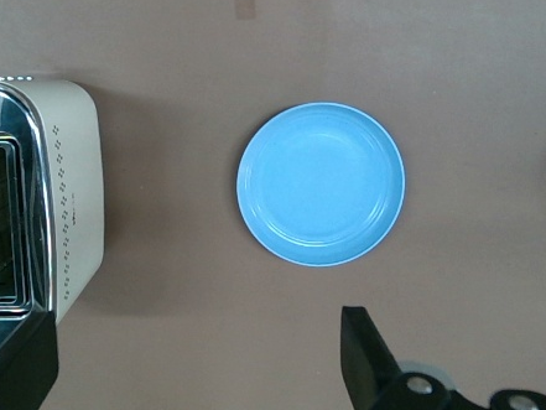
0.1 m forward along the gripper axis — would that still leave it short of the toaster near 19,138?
Yes.
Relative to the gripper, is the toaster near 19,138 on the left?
Yes.
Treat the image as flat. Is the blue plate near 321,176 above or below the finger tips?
Above.
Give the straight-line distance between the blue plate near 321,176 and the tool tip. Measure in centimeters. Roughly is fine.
43
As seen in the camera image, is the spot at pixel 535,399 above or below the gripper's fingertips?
Below.
